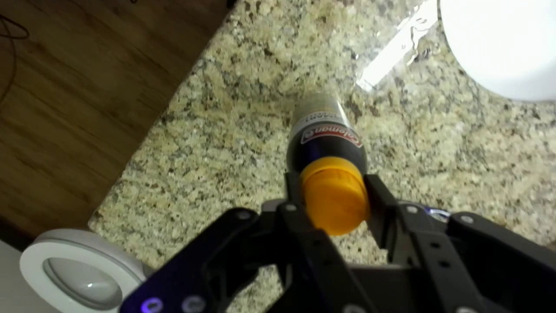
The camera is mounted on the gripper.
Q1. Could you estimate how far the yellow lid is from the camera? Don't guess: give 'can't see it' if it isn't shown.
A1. Close to 14.5 centimetres.

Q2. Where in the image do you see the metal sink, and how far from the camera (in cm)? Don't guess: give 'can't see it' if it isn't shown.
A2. can't see it

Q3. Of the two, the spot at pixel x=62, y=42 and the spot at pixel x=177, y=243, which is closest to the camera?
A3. Going with the spot at pixel x=177, y=243.

